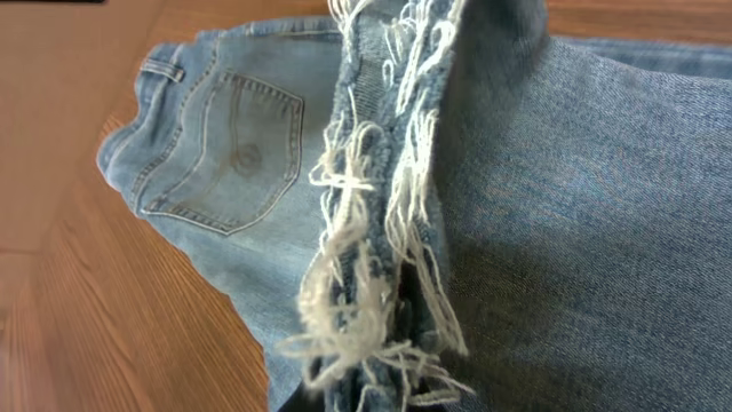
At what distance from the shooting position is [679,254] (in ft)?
0.462

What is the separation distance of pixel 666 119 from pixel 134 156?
393mm

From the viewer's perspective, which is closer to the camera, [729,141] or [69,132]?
[729,141]

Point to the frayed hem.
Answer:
[378, 309]

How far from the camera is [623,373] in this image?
13.9 centimetres

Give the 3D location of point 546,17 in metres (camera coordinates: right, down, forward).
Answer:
(0.098, -0.100, 0.197)

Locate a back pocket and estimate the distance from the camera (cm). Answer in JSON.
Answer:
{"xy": [235, 144], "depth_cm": 28.9}

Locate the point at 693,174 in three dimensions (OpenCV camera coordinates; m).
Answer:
(0.132, -0.012, 0.147)

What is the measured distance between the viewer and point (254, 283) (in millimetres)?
238

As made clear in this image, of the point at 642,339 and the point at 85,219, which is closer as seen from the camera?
the point at 642,339

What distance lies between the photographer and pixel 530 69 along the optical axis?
0.185m

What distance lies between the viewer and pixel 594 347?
14.6cm

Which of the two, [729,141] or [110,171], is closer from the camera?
[729,141]

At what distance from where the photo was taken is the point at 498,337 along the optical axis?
159 mm

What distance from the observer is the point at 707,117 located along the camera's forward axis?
0.491ft

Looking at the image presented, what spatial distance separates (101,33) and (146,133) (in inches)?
11.57

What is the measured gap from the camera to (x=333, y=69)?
25.8 cm

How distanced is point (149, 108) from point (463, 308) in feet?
1.122

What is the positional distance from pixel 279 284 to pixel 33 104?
53.6 cm
